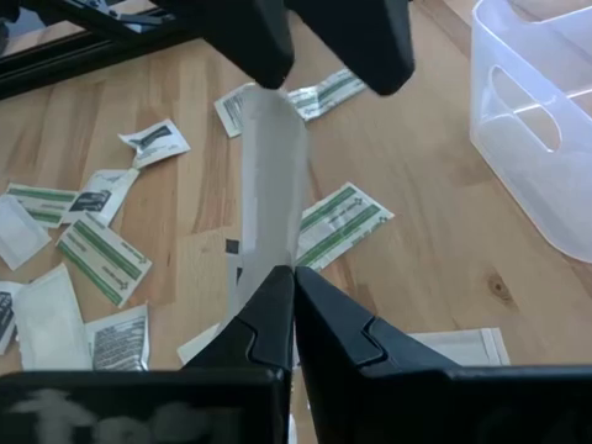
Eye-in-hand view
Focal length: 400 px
**Question:** Compute the norm of the vector from pixel (207, 209) to pixel (101, 107). Give it in inches. Roughly is fine.
**Answer:** 8 inches

**Question:** what is distance of pixel (101, 107) to the camera
Give it in inches. Roughly is fine.
**Answer:** 15 inches

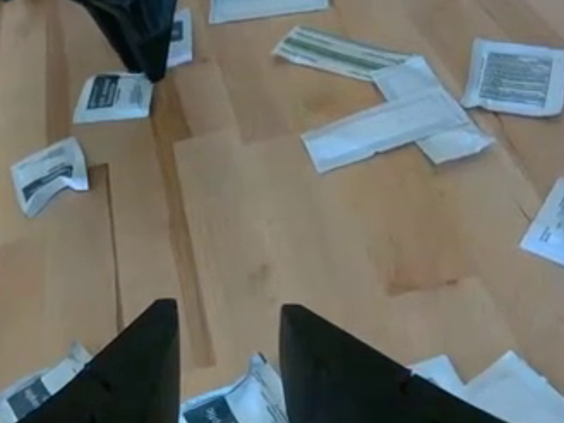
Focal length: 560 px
**Question:** Compute the norm of the vector from pixel (273, 165) to pixel (549, 417). Give it in inches. Roughly is fine.
**Answer:** 7 inches

**Question:** what is distance of pixel (302, 149) to the camera
Give it in inches. Roughly is fine.
**Answer:** 13 inches

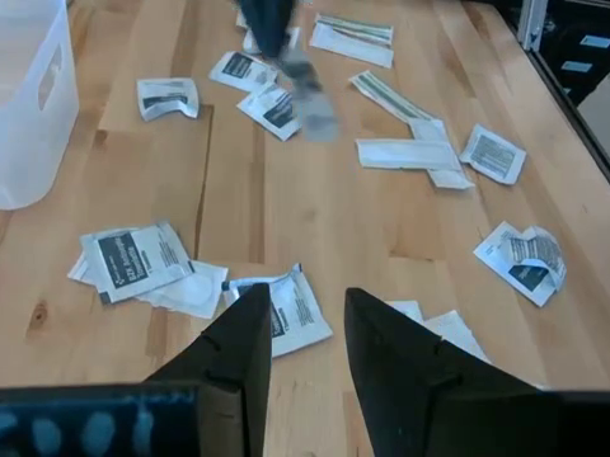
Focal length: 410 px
**Question:** Compute the norm of the vector from pixel (500, 146) to pixel (314, 151). Give it in inches. Roughly is fine.
**Answer:** 7 inches

**Question:** what is distance of pixel (314, 151) to the camera
Give it in inches. Roughly is fine.
**Answer:** 14 inches

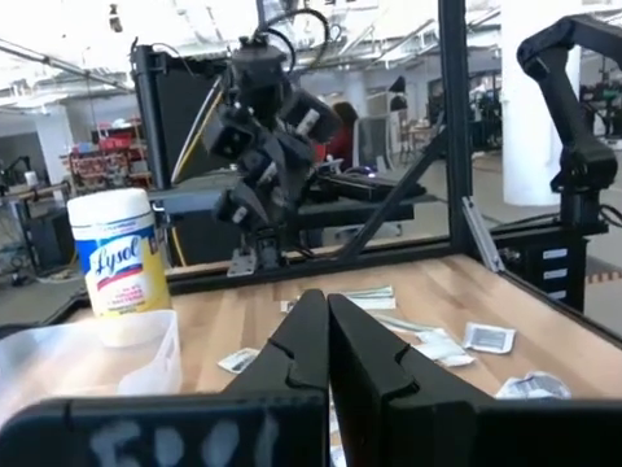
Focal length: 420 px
**Question:** Compute the norm of the vector from pixel (397, 43) to pixel (551, 283). Give it in inches. Roughly is fine.
**Answer:** 171 inches

**Question:** what is distance of pixel (397, 43) to the camera
Give it in inches. Roughly is fine.
**Answer:** 180 inches

